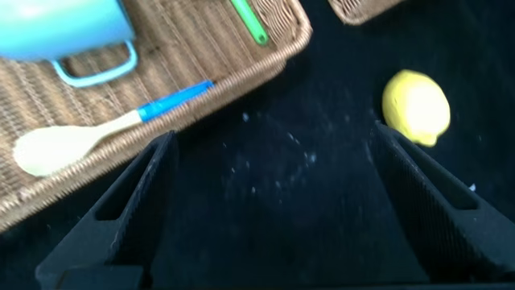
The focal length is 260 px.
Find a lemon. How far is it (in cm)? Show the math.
Location: (415, 104)
Endpoints: (386, 86), (447, 127)
Span in the image = √((447 − 386)² + (127 − 86)²) = 73 px
Physical span ≈ 8.0 cm
Depth = focal length × physical span ÷ span in the image = 260 × 8.0 ÷ 73 = 28.5 cm
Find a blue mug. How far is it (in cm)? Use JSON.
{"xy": [52, 29], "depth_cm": 19.3}
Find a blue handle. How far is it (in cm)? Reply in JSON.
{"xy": [93, 80], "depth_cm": 24.2}
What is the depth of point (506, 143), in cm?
36.8
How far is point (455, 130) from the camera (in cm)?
35.2
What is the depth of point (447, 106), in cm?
28.8
